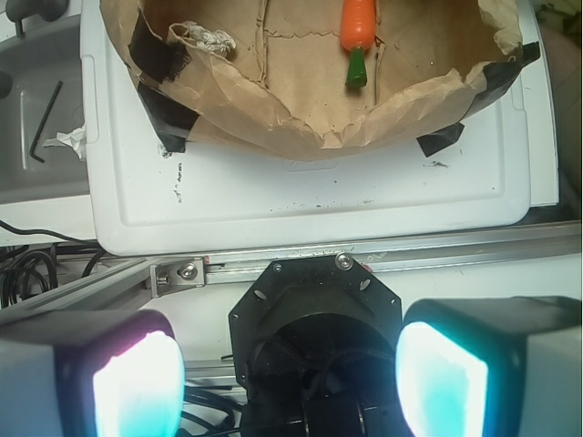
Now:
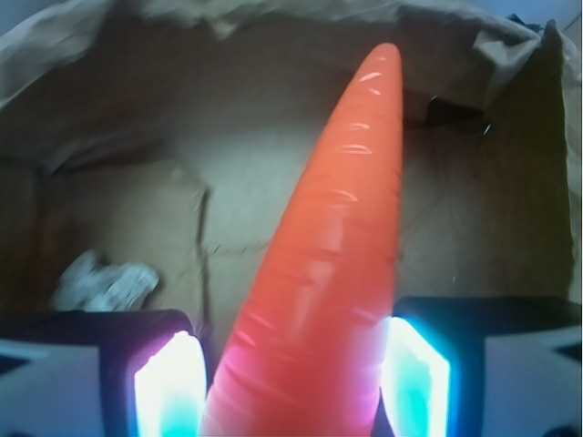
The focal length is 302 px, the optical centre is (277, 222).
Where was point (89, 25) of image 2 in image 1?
out of view
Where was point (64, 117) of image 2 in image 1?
out of view
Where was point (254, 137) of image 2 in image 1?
out of view
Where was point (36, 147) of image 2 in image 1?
out of view
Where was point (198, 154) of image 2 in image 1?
out of view
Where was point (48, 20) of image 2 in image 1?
out of view
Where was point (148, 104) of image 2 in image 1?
out of view
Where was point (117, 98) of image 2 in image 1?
out of view
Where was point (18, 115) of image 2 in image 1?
out of view
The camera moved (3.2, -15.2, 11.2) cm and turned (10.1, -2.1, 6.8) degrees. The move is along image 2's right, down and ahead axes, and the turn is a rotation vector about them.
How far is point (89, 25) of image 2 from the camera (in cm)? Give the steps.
Match in image 1: out of view, so can't triangulate
Depth by eye ≈ 9.3 cm
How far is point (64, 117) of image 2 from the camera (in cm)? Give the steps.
Match in image 1: out of view, so can't triangulate
Depth by eye ≈ 15.3 cm
